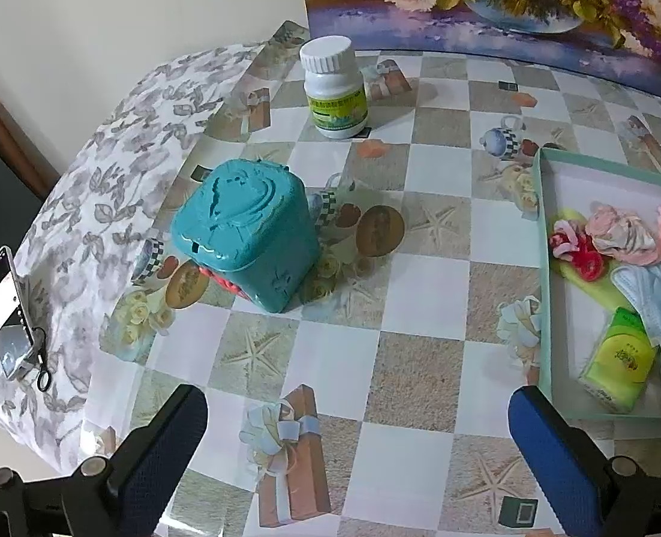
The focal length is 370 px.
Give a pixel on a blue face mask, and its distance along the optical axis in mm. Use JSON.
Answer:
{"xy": [654, 298], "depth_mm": 193}

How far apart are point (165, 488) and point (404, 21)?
56.1 cm

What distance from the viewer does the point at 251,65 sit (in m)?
0.477

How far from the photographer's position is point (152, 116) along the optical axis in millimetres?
513

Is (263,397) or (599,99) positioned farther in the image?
(599,99)

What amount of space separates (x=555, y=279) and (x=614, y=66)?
401 mm

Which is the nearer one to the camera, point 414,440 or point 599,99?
point 414,440

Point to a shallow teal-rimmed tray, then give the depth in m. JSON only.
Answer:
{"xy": [543, 256], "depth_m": 0.241}

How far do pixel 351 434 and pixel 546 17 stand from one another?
1.816 ft

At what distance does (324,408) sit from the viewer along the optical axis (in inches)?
9.60

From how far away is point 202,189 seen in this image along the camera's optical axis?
0.249 m

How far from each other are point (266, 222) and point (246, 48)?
51.8cm

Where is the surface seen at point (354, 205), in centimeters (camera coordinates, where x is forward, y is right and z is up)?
(33.0, 2.2, 5.7)

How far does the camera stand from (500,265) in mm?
272

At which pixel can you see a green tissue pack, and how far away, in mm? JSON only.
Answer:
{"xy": [621, 359], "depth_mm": 187}

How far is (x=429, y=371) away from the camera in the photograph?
0.242 metres

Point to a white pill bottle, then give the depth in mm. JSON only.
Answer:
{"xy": [334, 79], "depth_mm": 316}

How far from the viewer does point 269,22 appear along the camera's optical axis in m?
0.556

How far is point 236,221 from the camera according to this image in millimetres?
227

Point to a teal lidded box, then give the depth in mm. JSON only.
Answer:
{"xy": [249, 235], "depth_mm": 221}

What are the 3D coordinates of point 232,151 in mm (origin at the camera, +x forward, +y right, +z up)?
(405, -116, 137)

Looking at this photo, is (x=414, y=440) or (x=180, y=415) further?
(x=414, y=440)
